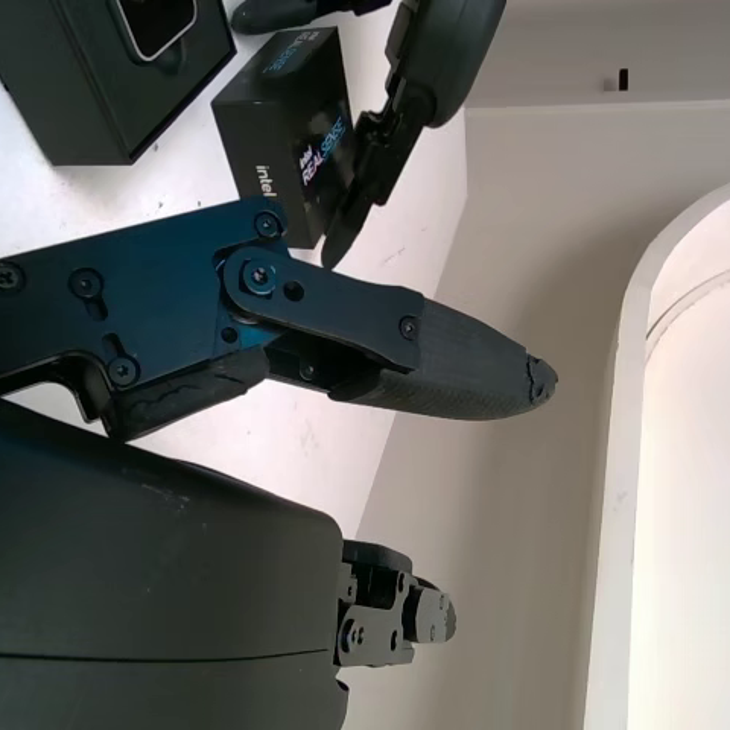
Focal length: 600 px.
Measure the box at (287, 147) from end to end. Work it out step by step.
Real size ~ 12.2 cm
Opposite edges: (270, 38), (303, 247)
Apparent size = sqrt((303 - 270)**2 + (247 - 38)**2) = 212 px
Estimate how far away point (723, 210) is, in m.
0.821
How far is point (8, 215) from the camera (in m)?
0.214
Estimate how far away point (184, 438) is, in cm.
33.9
